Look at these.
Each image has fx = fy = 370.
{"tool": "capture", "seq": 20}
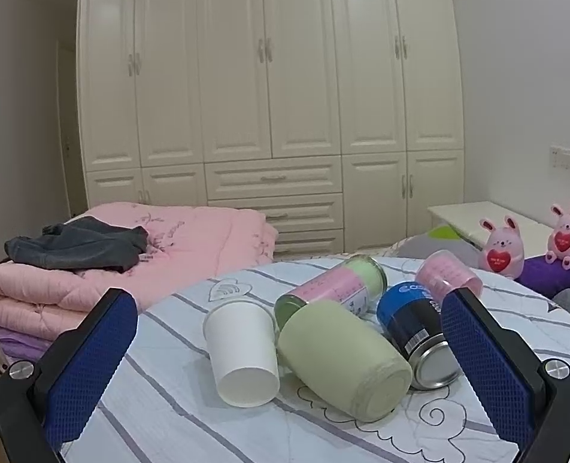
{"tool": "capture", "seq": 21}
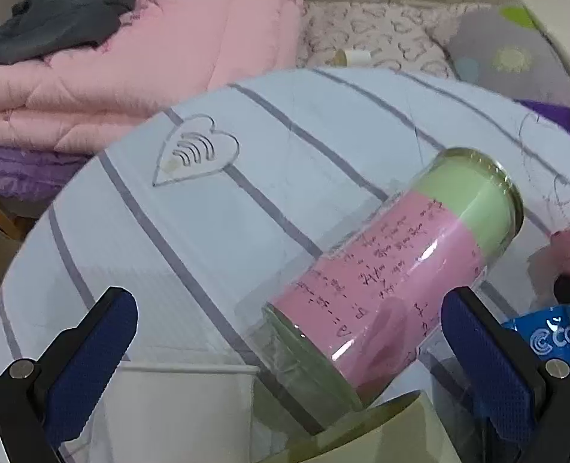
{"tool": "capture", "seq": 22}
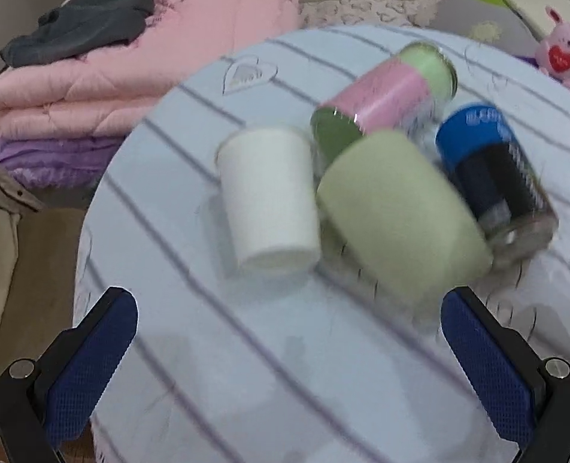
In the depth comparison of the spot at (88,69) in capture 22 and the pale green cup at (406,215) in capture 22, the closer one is the pale green cup at (406,215) in capture 22.
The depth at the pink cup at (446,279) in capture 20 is 0.39 m.
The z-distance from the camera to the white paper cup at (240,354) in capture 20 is 0.29 m.
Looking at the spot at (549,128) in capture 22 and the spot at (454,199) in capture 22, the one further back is the spot at (549,128) in capture 22.
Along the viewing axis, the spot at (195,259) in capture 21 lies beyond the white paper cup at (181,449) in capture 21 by 0.10 m.
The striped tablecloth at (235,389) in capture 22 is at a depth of 0.21 m.
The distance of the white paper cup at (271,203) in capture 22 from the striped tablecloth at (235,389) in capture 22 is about 0.11 m.
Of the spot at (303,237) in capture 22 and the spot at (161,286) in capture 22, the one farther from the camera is the spot at (161,286) in capture 22.
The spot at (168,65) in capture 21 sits 0.60 m from the camera.
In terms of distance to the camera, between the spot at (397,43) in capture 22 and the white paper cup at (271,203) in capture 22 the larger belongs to the spot at (397,43) in capture 22.
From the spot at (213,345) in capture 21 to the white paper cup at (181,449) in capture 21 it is 0.08 m.
